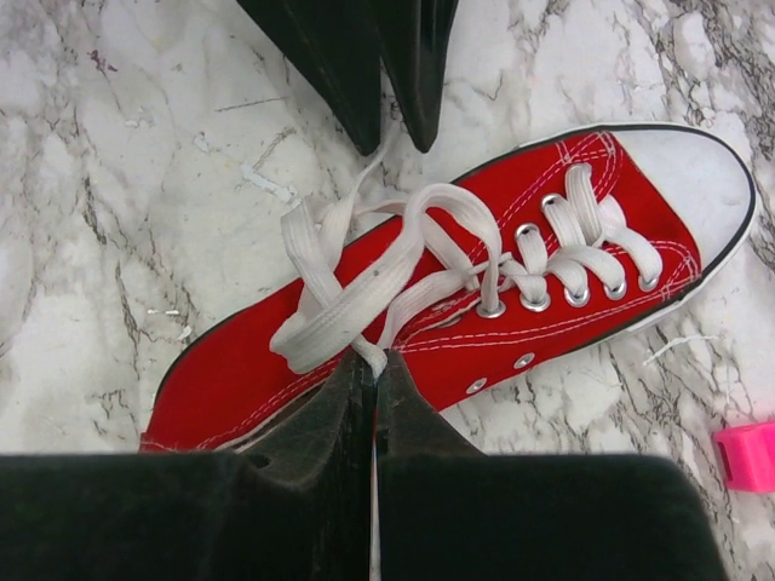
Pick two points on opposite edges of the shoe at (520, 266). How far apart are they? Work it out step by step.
True size ≈ 20.6 cm
Endpoints: (216, 325), (750, 223)
Apparent size = √((750 − 216)² + (325 − 223)²) = 544 px
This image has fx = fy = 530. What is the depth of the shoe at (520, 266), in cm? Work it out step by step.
Depth = focal length × true size / apparent size = 530 × 20.6 / 544 = 20.1 cm
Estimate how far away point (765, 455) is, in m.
0.212
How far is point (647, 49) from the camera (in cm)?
26.8
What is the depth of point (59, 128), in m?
0.221
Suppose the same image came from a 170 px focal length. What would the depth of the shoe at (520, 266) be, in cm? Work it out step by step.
Depth = focal length × true size / apparent size = 170 × 20.6 / 544 = 6.4 cm
